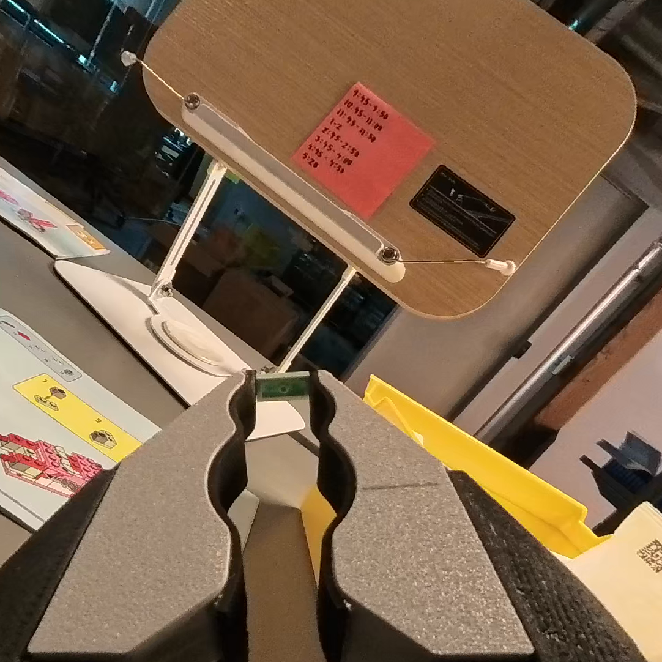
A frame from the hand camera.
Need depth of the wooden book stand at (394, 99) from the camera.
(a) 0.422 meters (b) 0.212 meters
(a)
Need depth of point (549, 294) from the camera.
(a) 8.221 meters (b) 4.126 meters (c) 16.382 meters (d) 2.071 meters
(b)
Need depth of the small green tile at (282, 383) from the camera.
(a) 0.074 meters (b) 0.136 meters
(b)
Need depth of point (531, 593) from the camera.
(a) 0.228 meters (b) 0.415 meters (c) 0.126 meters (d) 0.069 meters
(d)
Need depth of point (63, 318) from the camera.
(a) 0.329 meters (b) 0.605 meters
(a)
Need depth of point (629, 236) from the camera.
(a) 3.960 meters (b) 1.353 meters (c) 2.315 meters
(a)
